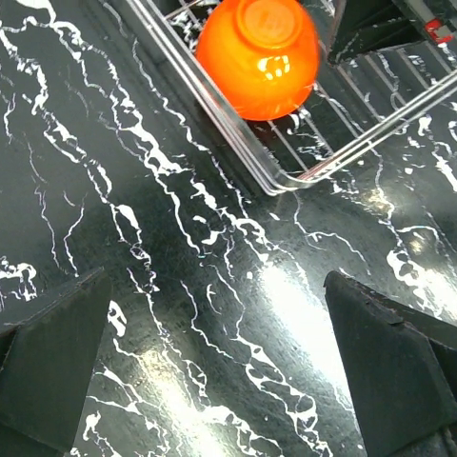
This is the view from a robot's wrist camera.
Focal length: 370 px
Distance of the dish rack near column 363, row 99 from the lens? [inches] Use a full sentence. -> The dish rack has a depth from the camera of 14.7 inches.
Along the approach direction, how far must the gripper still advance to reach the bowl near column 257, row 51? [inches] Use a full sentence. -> Counting only the direction the gripper points, the bowl is ahead of the jaw tips by 8.2 inches.
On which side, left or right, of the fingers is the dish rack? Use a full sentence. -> The dish rack lies to the gripper's right.
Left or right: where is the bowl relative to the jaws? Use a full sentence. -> With the gripper as reference, the bowl sits to the right.
